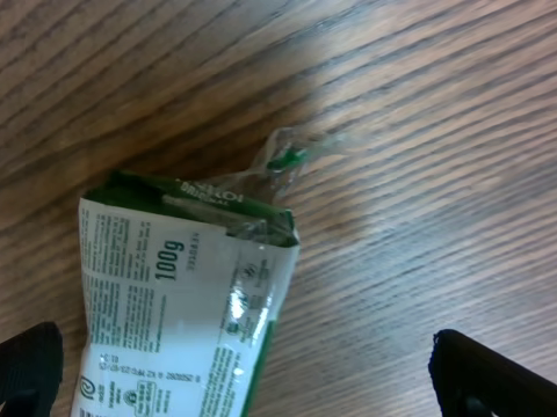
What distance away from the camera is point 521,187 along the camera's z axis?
12.2 centimetres

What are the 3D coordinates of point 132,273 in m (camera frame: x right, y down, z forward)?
(-0.036, 0.016, 0.091)

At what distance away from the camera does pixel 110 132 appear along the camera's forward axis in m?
0.11

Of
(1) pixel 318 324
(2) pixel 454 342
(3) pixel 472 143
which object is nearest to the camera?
(2) pixel 454 342

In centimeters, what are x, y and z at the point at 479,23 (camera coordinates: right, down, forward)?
(5.3, -4.9, 10.4)

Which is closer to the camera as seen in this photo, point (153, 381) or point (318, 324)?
point (153, 381)

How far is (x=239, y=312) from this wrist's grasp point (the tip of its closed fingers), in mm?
8

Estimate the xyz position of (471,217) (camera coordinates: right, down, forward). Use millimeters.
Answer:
(61, 3, 125)

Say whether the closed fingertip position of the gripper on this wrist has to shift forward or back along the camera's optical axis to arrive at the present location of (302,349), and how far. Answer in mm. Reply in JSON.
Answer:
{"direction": "forward", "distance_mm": 45}

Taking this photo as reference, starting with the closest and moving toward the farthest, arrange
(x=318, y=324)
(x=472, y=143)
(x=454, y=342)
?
(x=454, y=342), (x=472, y=143), (x=318, y=324)

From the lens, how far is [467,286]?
134 millimetres

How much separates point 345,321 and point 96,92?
110 millimetres

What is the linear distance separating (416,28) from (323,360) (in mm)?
114

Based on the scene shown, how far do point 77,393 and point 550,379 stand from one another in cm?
17.1

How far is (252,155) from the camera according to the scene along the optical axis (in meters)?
0.11

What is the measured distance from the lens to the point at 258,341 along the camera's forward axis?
102 mm

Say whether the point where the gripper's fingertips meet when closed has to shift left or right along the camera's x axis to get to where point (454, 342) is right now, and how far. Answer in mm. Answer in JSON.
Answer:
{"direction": "right", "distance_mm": 48}

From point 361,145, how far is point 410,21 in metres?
0.04

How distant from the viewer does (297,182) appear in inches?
4.57

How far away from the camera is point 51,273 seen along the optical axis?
0.399 feet

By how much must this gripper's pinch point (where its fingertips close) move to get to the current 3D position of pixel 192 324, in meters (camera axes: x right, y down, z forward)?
(-0.014, -0.003, 0.002)

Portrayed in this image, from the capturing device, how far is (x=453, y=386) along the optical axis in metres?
0.09

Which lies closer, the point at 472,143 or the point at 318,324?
the point at 472,143

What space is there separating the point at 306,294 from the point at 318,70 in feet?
0.24

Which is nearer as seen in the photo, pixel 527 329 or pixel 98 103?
pixel 98 103

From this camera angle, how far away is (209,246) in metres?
0.09

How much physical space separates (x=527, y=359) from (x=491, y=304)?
0.03 meters
